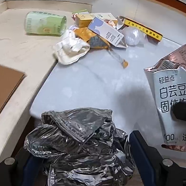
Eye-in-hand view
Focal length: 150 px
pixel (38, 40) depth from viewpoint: 361 millimetres
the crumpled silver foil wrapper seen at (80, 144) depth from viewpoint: 87 millimetres
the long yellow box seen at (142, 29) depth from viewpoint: 388 millimetres
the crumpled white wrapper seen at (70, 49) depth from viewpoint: 295 millimetres
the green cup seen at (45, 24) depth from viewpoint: 335 millimetres
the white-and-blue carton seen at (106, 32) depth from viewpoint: 333 millimetres
